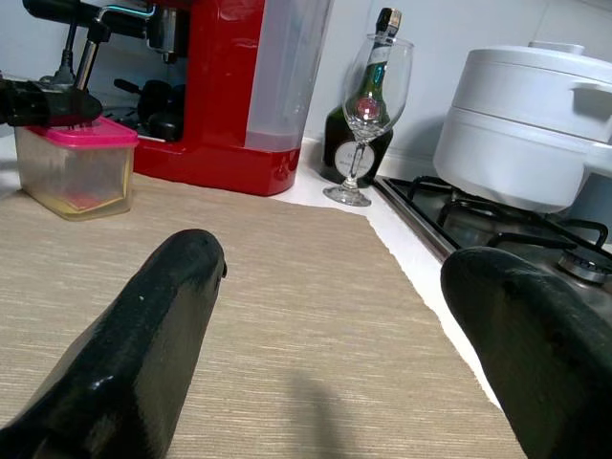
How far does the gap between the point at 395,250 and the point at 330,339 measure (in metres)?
0.182

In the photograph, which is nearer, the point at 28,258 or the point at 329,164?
the point at 28,258

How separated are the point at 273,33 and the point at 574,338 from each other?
39.9 centimetres

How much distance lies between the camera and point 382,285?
30.6 centimetres

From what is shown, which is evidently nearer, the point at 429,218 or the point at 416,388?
the point at 416,388

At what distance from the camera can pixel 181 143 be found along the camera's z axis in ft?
1.386

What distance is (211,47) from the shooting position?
0.384 m

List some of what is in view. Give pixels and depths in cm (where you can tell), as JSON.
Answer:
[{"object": "wine glass", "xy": [369, 116]}, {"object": "white pot", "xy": [532, 125], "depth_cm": 44.6}, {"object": "dark bottle", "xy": [375, 68], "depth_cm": 47.6}, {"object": "container", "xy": [72, 163], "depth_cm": 27.7}]

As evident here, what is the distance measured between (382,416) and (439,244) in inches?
10.37

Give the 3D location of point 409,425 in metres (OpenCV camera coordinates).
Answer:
(0.047, 0.093, 0.179)

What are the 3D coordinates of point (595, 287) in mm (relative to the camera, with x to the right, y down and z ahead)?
(281, 61, 378)

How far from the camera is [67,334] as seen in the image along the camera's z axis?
18.5 cm

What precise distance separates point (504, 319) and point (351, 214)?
1.256ft

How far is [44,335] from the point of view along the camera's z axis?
0.181m

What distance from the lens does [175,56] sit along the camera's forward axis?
18.27 inches

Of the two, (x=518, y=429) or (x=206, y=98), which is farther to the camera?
(x=206, y=98)

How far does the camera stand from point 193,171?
430 mm

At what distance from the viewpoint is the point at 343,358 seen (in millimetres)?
213
